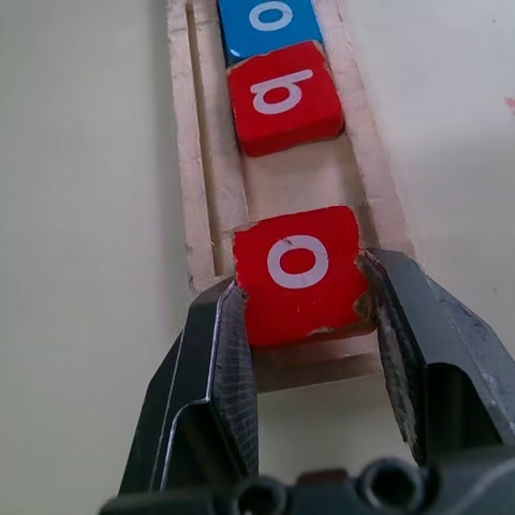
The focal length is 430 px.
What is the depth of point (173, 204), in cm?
14.2
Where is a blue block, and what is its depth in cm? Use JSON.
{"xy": [256, 26], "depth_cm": 13.9}
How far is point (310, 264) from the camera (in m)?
0.099
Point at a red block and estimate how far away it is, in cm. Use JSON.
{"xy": [285, 101], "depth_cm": 12.8}
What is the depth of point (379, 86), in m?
0.144
